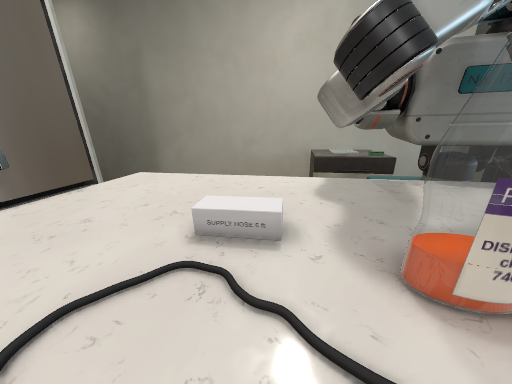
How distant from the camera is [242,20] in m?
1.846

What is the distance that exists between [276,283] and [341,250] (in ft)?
0.313

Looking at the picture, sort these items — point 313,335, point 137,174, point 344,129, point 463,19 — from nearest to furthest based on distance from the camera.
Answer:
point 313,335 < point 463,19 < point 137,174 < point 344,129

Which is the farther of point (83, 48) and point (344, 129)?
point (83, 48)

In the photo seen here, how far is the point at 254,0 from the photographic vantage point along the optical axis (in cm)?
177.7

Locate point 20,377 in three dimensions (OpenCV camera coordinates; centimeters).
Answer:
(-14.1, 11.1, 11.3)

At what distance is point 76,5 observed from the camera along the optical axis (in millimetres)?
2122

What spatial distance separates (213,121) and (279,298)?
231.3cm

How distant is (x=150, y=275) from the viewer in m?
0.183

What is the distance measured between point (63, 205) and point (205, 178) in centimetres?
31.0

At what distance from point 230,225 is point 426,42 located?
31.3 centimetres

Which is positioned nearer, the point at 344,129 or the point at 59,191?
the point at 59,191

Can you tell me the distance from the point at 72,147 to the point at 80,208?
117.9cm

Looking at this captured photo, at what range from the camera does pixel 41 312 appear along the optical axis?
15.3cm

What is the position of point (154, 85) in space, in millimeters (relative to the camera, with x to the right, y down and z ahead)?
(-1203, -1262, 2226)

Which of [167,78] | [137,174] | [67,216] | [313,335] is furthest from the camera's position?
[167,78]

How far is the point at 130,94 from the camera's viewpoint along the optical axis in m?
2.323

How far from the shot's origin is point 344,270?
192 mm

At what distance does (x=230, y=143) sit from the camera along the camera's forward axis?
2258 millimetres

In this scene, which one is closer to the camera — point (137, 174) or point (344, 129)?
point (137, 174)

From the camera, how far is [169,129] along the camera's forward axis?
7.750 ft

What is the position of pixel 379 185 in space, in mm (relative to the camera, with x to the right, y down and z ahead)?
(306, -16, 465)

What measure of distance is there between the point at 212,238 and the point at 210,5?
2528 millimetres
